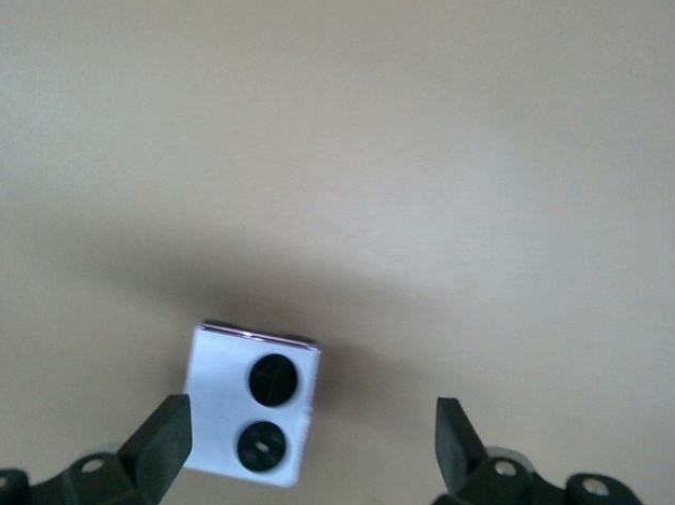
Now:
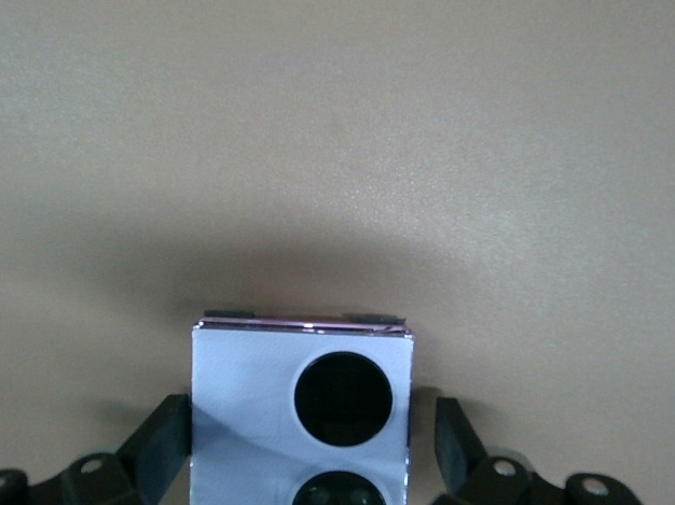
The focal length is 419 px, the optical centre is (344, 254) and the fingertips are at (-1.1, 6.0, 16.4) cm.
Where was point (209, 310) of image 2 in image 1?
[208, 318]
